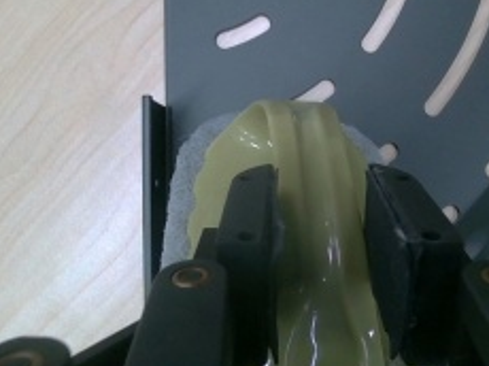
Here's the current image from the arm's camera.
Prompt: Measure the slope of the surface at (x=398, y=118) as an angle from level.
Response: 2°

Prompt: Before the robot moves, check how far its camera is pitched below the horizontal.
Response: 86°

